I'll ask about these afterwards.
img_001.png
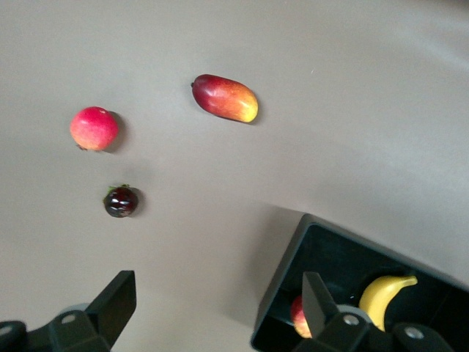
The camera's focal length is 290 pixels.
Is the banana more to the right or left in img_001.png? right
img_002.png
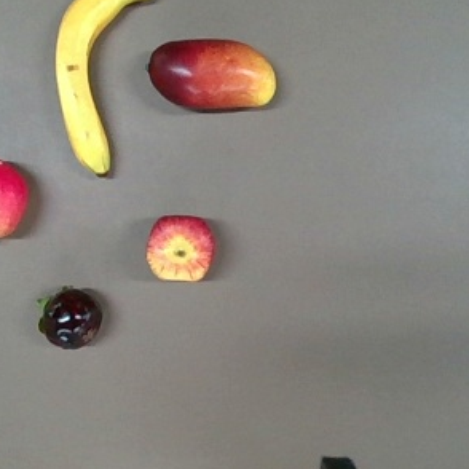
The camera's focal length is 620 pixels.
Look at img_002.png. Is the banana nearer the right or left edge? left
